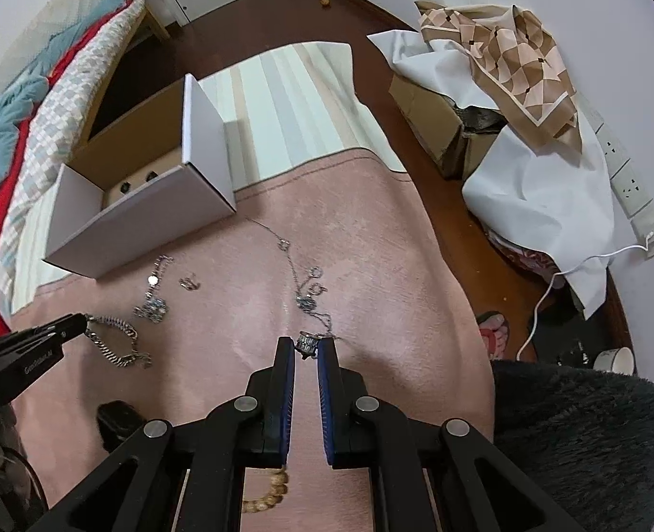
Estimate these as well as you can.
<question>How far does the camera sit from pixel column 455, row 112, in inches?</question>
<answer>Somewhere near 20.2 in.</answer>
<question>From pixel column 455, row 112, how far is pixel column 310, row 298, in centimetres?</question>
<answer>Best guess: 54.6 cm.</answer>
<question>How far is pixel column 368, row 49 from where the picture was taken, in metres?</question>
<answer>Looks like 0.924 m.</answer>
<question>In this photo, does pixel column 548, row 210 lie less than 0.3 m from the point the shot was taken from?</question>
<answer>no</answer>
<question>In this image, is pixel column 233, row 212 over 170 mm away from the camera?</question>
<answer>yes</answer>
